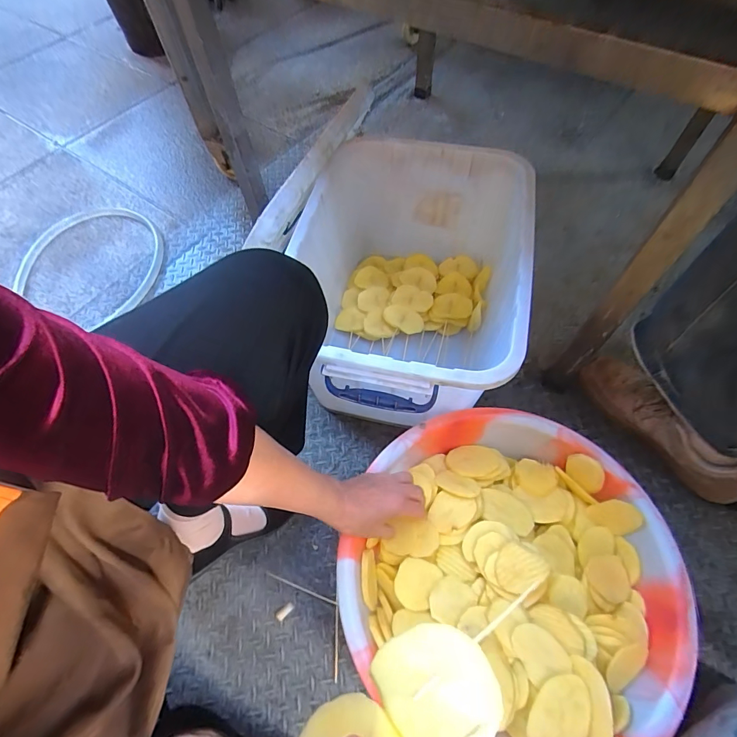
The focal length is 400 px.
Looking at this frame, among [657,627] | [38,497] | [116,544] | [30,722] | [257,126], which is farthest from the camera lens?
[257,126]

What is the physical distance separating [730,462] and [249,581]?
715mm

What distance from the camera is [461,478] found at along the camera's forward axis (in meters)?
0.571

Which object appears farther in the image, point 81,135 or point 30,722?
point 81,135

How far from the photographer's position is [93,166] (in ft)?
3.562

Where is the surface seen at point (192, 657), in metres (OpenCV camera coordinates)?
(-0.247, 0.404, 0.561)

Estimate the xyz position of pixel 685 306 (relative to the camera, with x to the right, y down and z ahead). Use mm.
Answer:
(416, -82, 527)

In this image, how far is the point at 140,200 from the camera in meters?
1.007

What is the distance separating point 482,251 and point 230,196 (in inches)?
25.57

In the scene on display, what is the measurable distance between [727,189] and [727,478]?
0.426 meters

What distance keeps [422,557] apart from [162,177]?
110.2 centimetres

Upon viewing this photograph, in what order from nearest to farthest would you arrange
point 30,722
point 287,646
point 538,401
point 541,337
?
1. point 30,722
2. point 287,646
3. point 538,401
4. point 541,337

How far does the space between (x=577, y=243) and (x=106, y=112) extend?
4.570 ft

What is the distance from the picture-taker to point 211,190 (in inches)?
40.42

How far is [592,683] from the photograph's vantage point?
0.430 m

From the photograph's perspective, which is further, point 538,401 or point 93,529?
point 538,401

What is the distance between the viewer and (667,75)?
1.020 feet

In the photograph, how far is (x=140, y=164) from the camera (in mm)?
1091

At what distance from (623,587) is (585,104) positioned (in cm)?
113.4

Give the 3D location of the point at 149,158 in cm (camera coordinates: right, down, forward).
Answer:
(-60.8, -58.2, 111.2)

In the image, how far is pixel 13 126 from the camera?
3.915 feet

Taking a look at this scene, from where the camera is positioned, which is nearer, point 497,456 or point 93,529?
point 93,529

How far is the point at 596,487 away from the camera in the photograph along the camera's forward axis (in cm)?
54.5
